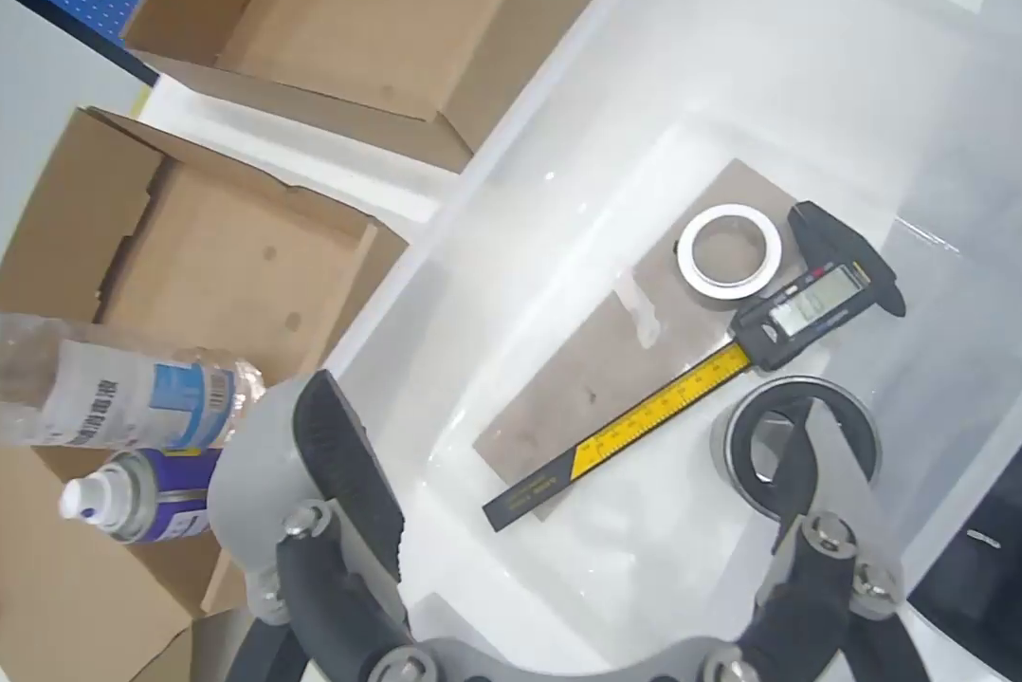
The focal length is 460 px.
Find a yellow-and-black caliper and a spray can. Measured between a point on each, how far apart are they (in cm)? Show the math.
Yellow-and-black caliper: pixel (679, 381), depth ~ 22.8 cm
Spray can: pixel (128, 496), depth ~ 18.8 cm
Gap across the image ~ 25.4 cm
Depth gap = 22.8 - 18.8 = 4.0 cm
Straight-line distance = sqrt(gap across the image**2 + depth gap**2) = sqrt(25.4**2 + 4.0**2) = 25.7 cm
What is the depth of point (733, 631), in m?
0.212
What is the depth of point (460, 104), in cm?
22.6
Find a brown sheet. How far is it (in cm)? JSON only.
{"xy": [580, 370], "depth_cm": 24.9}
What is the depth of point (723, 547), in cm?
21.9
